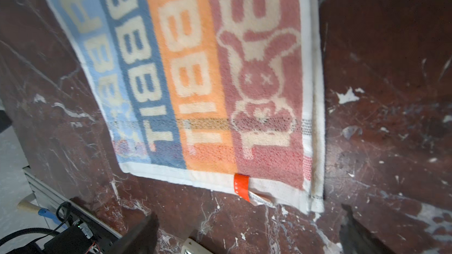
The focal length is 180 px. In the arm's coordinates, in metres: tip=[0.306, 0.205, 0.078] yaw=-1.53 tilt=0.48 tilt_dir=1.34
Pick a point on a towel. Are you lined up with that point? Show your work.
Towel: pixel (194, 34)
Going straight down, the gripper lands at: (279, 160)
Offset right in the image ~ -0.074 m
Offset up in the image ~ 0.089 m
Image right, in the arm's axes = (cos(yaw), sin(yaw)) = (cos(-1.53), sin(-1.53)) = (0.041, -0.999)
Image up, in the arm's axes = (-sin(yaw), cos(yaw)) = (0.999, 0.041)
Move = offset right * image right + offset up * image up = -0.074 * (0.041, -0.999) + 0.089 * (0.999, 0.041) = (0.086, 0.078) m
Goal = tip + move = (0.306, 0.205) + (0.086, 0.078) = (0.392, 0.283) m
Length of the move = sqrt(0.086**2 + 0.078**2) = 0.116 m
Lined up (within 0.02 m)? 0.116 >= 0.02, so no
